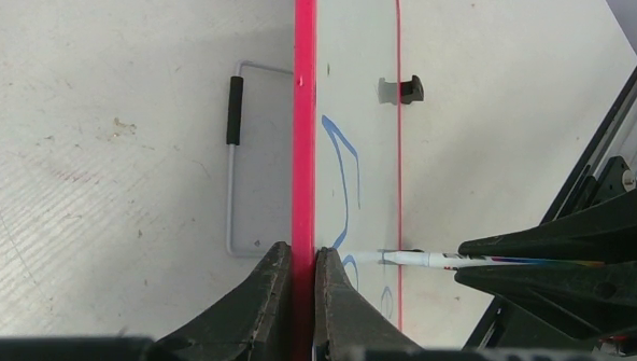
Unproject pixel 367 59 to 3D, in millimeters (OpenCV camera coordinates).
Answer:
(27, -67, 263)

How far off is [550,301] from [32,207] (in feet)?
1.03

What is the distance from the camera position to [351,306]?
0.303 ft

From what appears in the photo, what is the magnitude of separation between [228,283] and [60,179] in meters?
0.13

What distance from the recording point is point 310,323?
12.6cm

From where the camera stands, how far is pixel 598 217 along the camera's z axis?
0.23 meters

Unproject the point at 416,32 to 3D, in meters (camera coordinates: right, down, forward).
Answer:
(0.097, -0.144, 0.462)

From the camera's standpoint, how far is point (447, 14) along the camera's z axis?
0.48 m

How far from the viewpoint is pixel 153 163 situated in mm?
331

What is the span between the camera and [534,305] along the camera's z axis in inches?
10.33

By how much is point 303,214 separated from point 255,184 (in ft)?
0.77

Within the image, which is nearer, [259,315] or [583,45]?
[259,315]

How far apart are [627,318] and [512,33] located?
1.280 ft

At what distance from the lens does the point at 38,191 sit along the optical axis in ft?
0.97

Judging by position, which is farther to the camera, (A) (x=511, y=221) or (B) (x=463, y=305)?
(A) (x=511, y=221)

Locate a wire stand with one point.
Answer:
(235,112)

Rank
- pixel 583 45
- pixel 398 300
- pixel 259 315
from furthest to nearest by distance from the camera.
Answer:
pixel 583 45, pixel 398 300, pixel 259 315

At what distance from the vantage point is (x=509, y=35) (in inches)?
20.76
